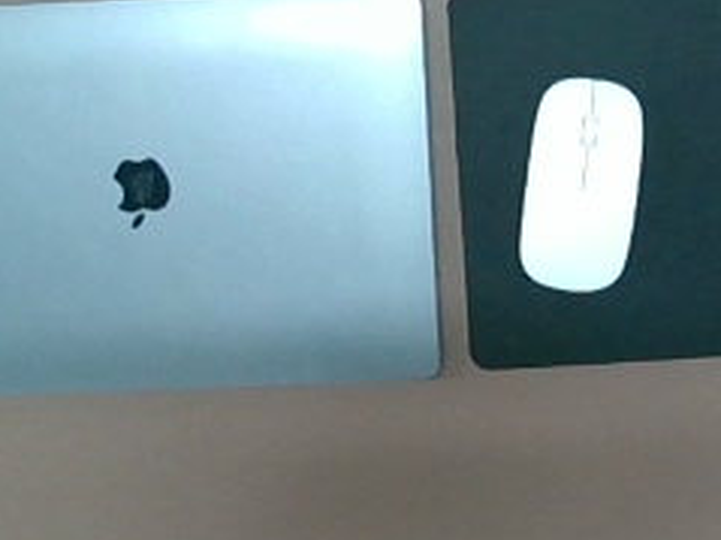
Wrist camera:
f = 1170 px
1. teleop here, will the white mouse at pixel column 586, row 140 fit between the pads at 3.8 centimetres open?
no
2. From the camera, how far is the white mouse at pixel column 586, row 140? Round it. Tell me briefly.
62 centimetres or so.
3. Actual length of the white mouse at pixel column 586, row 140, please. Round it. Tell me briefly.
About 11 centimetres.
